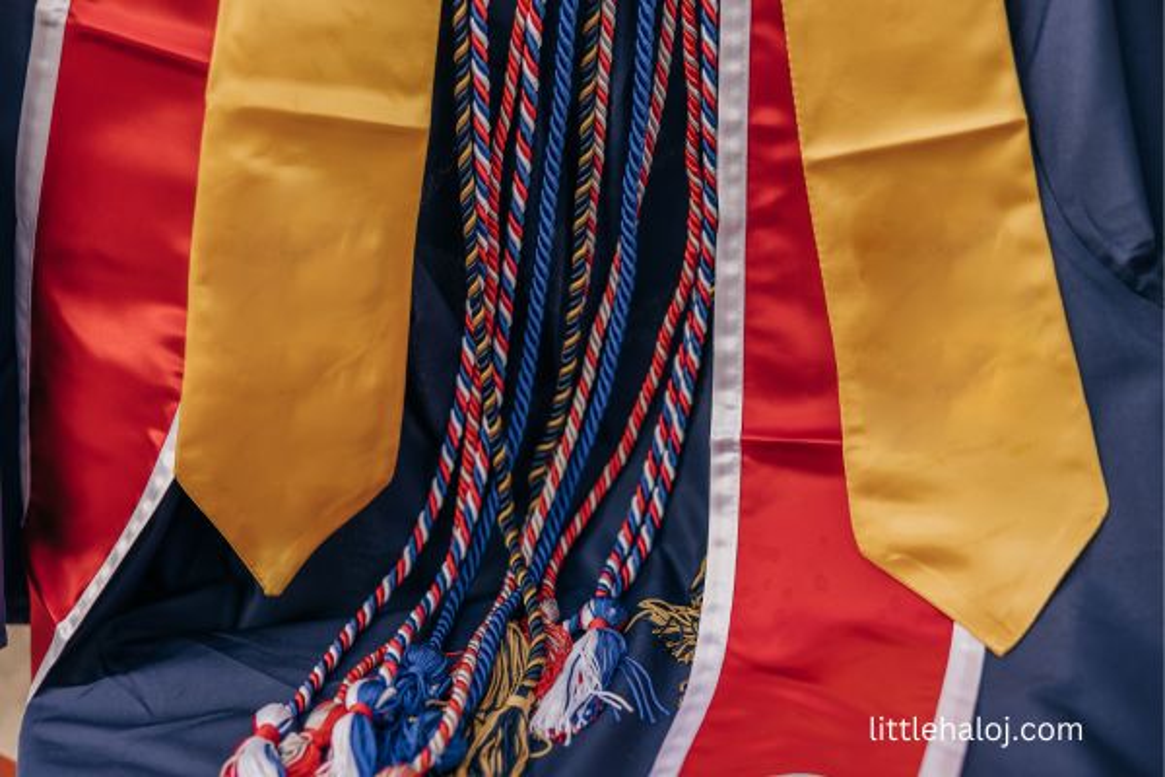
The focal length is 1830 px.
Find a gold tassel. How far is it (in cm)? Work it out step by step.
Pixel: (505, 673)
Edge pixels: (478, 727), (521, 628)
Apparent span = √((521 - 478)² + (727 - 628)²) = 108 px
Real span ≈ 5.8 cm
Distance from the camera = focal length · real span / apparent span = 1830 · 5.8 / 108 = 98.3 cm
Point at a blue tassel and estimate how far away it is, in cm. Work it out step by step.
Pixel: (595, 680)
Edge pixels: (556, 741), (624, 612)
Apparent span = √((624 - 556)² + (741 - 612)²) = 146 px
Real span ≈ 7.5 cm
Distance from the camera = focal length · real span / apparent span = 1830 · 7.5 / 146 = 94.0 cm
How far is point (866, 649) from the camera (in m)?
0.948
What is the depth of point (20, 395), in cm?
99.4
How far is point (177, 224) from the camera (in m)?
0.960
